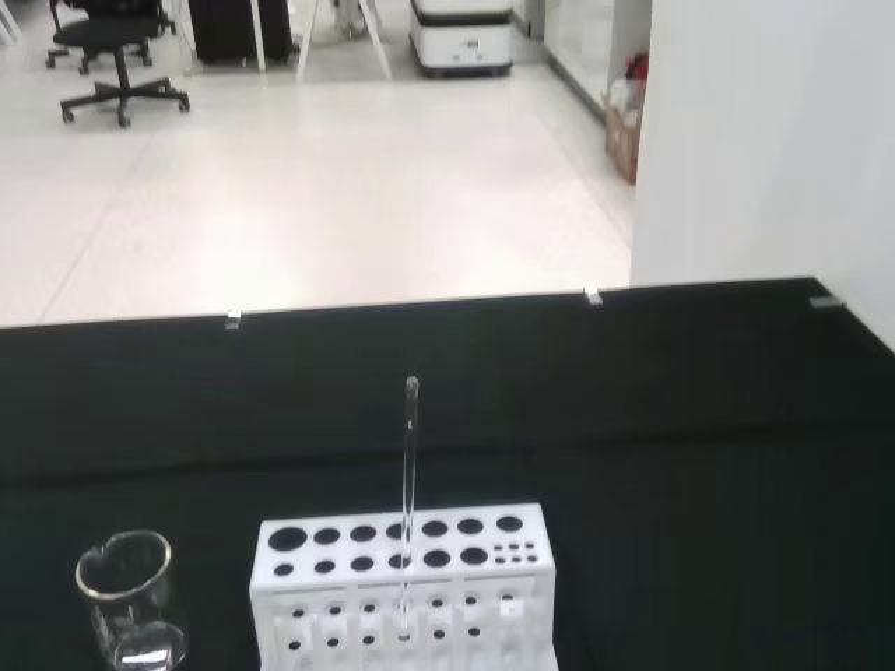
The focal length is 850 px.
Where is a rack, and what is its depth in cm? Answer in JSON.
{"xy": [343, 550], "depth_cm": 66.2}
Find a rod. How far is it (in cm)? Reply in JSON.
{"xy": [409, 489], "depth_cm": 62.5}
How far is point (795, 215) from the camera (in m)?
1.299
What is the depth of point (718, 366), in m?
1.046
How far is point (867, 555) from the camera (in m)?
0.774
